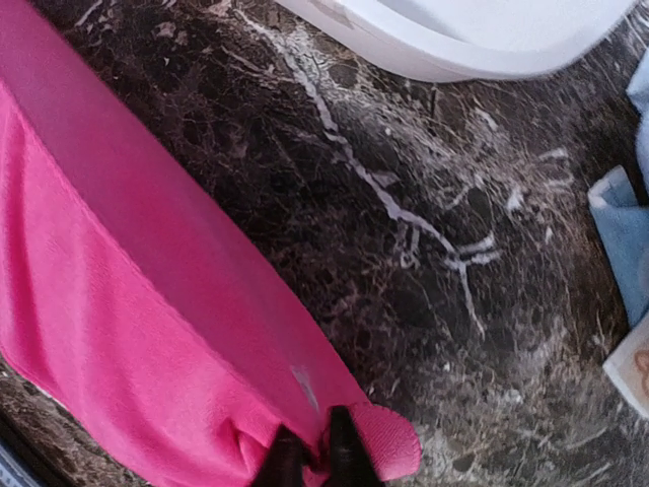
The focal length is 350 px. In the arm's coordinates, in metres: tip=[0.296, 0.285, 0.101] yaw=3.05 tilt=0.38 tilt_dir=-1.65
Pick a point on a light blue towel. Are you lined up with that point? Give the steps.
Light blue towel: pixel (606, 208)
Spot straight below the gripper: (318, 333)
Offset right in the picture ≈ 0.171 m
Offset up in the picture ≈ 0.068 m
Picture right, in the arm's axes = (cos(yaw), sin(yaw)) = (cos(3.05), sin(3.05)) = (-0.996, 0.091)
Picture up, in the arm's axes = (-sin(yaw), cos(yaw)) = (-0.091, -0.996)
Move = offset right × picture right + offset up × picture up = 0.171 × (-0.996, 0.091) + 0.068 × (-0.091, -0.996) = (-0.177, -0.052) m
Goal = tip + move = (0.296, 0.285) + (-0.177, -0.052) = (0.119, 0.233) m
Distance to move = √((-0.177)² + (-0.052)²) = 0.184 m
Lined up (within 0.02 m)? 0.184 ≥ 0.02, so no
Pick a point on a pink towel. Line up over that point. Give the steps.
Pink towel: pixel (145, 314)
Spot straight below the gripper: (318, 333)
Offset right in the picture ≈ -0.089 m
Offset up in the picture ≈ 0.013 m
Picture right, in the arm's axes = (cos(yaw), sin(yaw)) = (cos(3.05), sin(3.05)) = (-0.996, 0.091)
Picture up, in the arm's axes = (-sin(yaw), cos(yaw)) = (-0.091, -0.996)
Move = offset right × picture right + offset up × picture up = -0.089 × (-0.996, 0.091) + 0.013 × (-0.091, -0.996) = (0.087, -0.021) m
Goal = tip + move = (0.296, 0.285) + (0.087, -0.021) = (0.383, 0.264) m
Distance to move = √(0.087² + (-0.021)²) = 0.089 m
Lined up before the move (within 0.02 m)? 0.089 ≥ 0.02, so no
